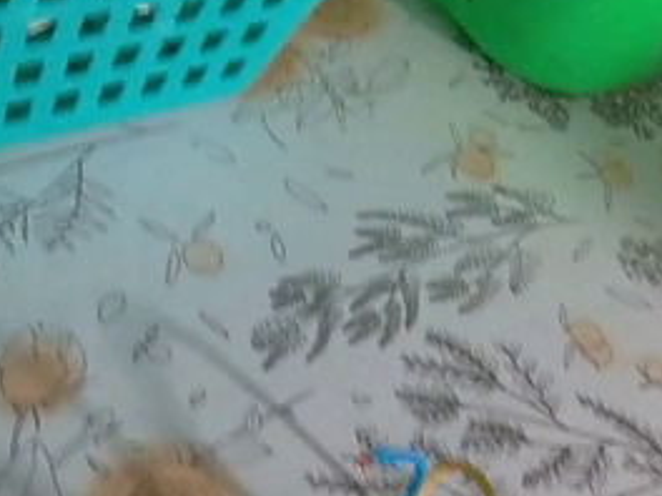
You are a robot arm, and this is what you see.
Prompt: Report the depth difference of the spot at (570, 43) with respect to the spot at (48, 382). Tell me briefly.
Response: 9 centimetres behind.

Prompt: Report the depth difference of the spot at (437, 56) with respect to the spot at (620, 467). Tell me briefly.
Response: 8 centimetres behind.

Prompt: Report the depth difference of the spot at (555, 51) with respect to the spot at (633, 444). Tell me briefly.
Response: 6 centimetres behind.

